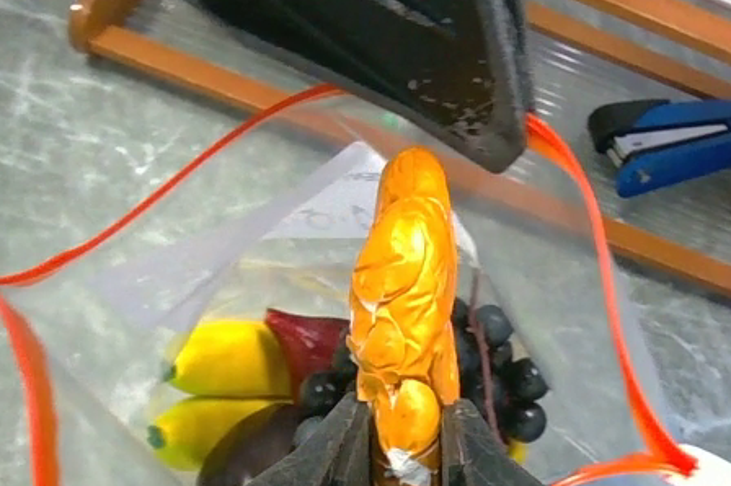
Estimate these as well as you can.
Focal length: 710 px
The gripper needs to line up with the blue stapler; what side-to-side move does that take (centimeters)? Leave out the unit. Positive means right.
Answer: 16.7
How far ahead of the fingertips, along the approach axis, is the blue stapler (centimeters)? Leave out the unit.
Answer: 33.3
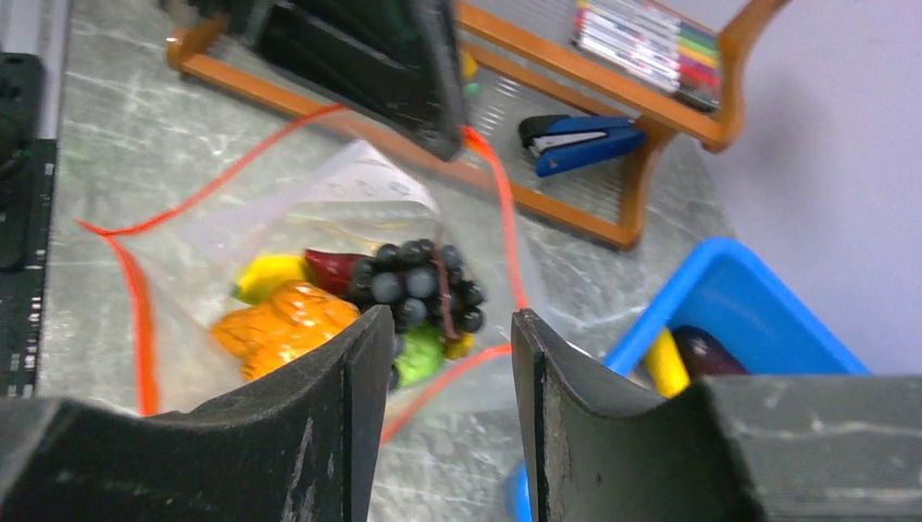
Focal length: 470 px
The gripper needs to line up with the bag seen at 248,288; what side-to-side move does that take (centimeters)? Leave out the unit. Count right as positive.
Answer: -12.5
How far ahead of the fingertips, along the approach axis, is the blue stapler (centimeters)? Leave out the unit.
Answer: 34.8
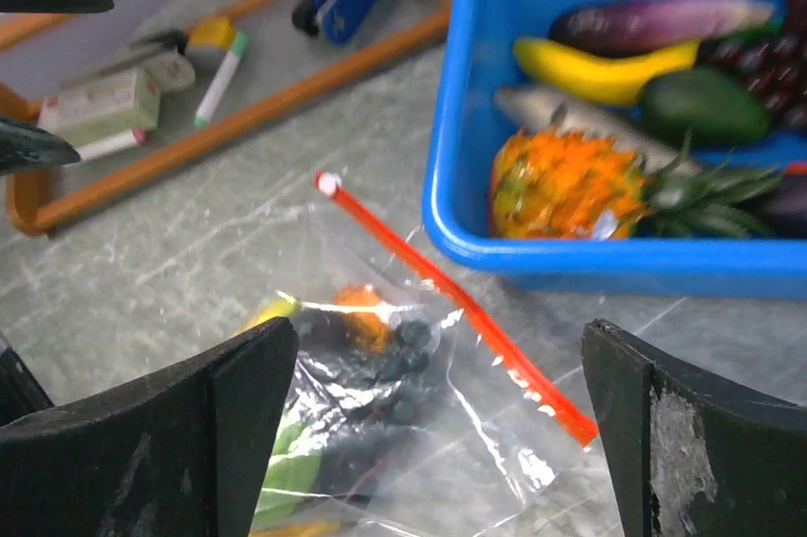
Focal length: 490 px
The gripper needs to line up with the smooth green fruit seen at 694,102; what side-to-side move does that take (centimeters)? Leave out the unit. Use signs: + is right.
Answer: 18.0
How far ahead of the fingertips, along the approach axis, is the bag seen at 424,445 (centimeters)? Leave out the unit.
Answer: 4.8
